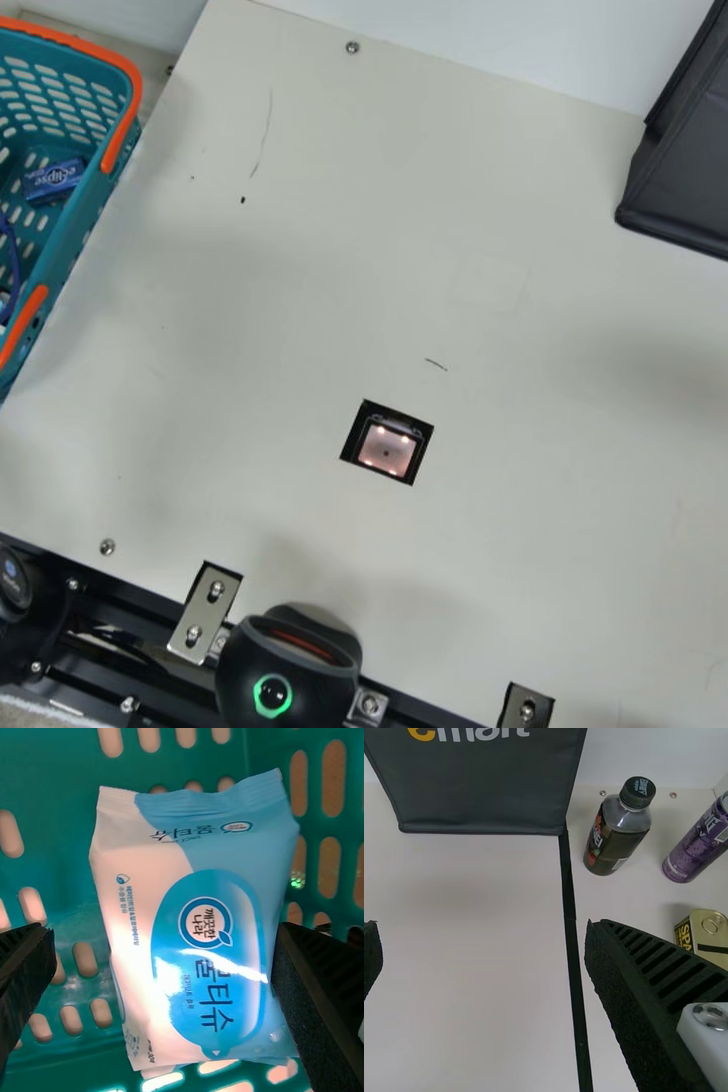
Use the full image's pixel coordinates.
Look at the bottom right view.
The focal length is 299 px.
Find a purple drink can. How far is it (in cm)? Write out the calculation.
Position in the image: (706, 839)
Edge pixels: (696, 823), (725, 851)
Size in the image = √((725 − 696)² + (851 − 823)²) = 40 px
Actual size ≈ 5.7 cm
Distance = focal length × actual size ÷ size in the image = 299 × 5.7 ÷ 40 = 42.6 cm
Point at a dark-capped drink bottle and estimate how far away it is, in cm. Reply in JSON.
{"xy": [619, 834], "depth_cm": 40.7}
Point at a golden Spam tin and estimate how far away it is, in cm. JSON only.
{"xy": [709, 941], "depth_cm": 41.3}
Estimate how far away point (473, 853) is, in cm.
52.5
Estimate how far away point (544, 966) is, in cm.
44.4
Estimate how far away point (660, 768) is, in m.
0.563
